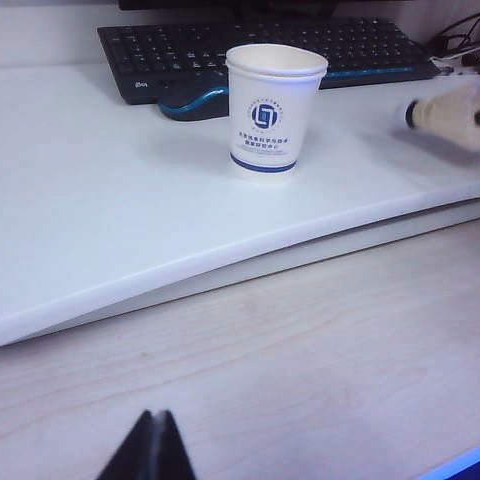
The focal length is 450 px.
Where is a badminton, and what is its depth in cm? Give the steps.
Pixel: (454, 105)
Endpoints: (457, 88), (478, 150)
Apparent span = √((478 − 457)² + (150 − 88)²) = 65 px
Physical span ≈ 5.5 cm
Depth = focal length × physical span ÷ apparent span = 450 × 5.5 ÷ 65 = 38.1 cm
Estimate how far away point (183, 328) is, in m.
0.303
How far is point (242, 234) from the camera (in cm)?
30.0
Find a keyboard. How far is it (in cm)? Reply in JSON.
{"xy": [176, 45], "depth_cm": 53.5}
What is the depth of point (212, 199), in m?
0.332
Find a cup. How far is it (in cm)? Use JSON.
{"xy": [274, 112], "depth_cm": 32.0}
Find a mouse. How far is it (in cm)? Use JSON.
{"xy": [193, 100], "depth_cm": 45.8}
